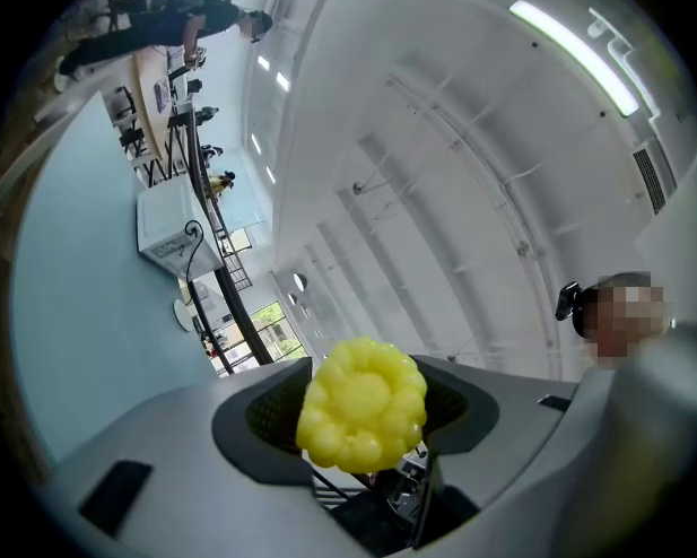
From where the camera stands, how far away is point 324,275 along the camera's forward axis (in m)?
6.005

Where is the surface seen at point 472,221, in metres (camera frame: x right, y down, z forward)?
(1.653, -0.759, 1.891)

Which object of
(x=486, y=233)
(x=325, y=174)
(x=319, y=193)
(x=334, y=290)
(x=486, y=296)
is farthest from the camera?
(x=334, y=290)

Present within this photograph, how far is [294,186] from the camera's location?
10.116 ft

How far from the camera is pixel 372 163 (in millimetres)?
2540

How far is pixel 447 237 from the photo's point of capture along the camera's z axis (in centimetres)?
232.6

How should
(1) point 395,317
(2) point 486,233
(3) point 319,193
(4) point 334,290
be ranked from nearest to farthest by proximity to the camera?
(2) point 486,233
(3) point 319,193
(1) point 395,317
(4) point 334,290

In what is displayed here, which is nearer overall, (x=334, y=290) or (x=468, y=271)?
(x=468, y=271)

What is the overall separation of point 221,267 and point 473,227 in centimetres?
270.8

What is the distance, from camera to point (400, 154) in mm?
2223

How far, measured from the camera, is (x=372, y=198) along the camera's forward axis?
3.196m

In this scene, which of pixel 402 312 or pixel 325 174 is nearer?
pixel 325 174

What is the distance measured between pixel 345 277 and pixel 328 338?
359.5 centimetres

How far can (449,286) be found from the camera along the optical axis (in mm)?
2452

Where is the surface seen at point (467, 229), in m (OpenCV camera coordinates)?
(1.643, -0.680, 2.016)

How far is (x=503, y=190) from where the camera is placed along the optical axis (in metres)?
1.230

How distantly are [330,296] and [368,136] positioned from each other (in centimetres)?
498.0

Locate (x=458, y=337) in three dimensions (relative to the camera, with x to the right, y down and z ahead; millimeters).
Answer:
(2157, 1166, 2922)

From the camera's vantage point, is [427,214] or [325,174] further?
[325,174]

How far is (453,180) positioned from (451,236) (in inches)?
32.29

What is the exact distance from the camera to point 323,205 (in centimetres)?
429.8

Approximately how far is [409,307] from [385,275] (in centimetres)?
93.1

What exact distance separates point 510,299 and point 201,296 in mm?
9813
